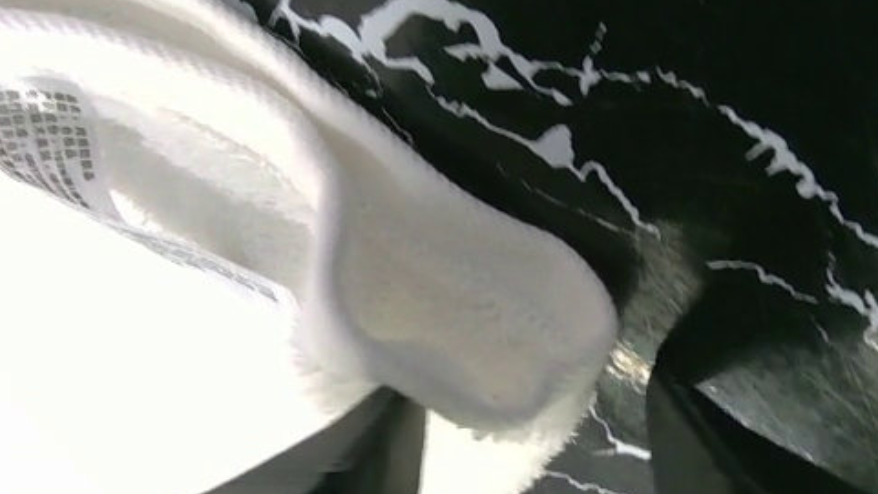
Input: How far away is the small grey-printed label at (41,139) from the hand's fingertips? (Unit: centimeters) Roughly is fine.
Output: 11 cm
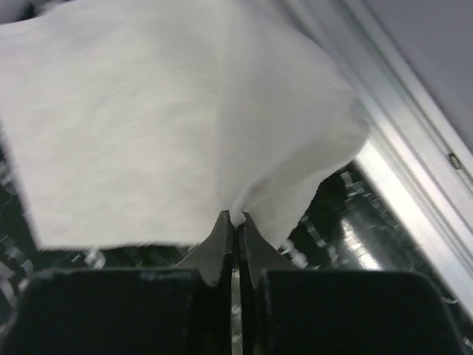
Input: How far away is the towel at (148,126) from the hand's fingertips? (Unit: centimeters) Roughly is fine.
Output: 12 cm
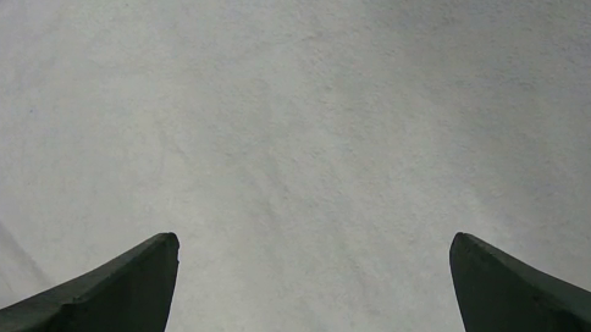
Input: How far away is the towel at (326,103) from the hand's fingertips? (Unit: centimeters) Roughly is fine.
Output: 14 cm
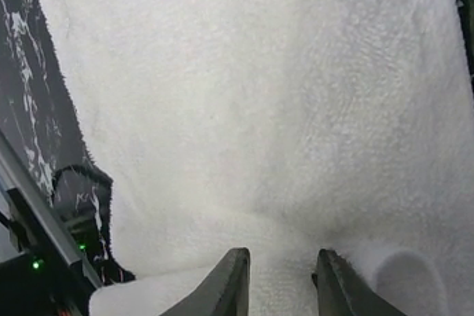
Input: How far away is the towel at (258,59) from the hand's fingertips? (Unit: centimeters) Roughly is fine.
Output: 5 cm
